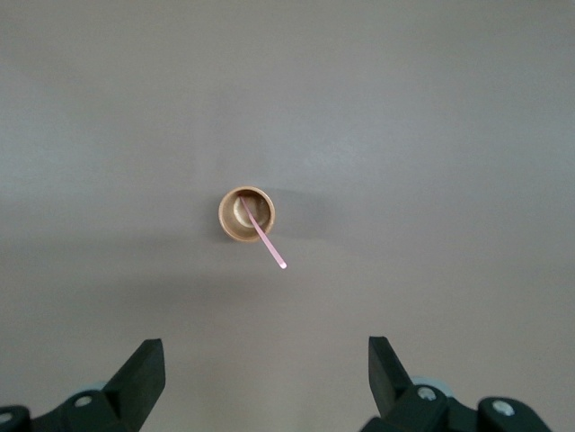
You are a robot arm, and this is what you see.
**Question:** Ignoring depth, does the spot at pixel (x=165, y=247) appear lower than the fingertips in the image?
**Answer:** No.

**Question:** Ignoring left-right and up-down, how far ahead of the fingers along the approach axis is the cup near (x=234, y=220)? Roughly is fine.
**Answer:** 0.43 m from the fingertips.

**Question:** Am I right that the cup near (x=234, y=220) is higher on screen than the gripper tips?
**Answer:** Yes.

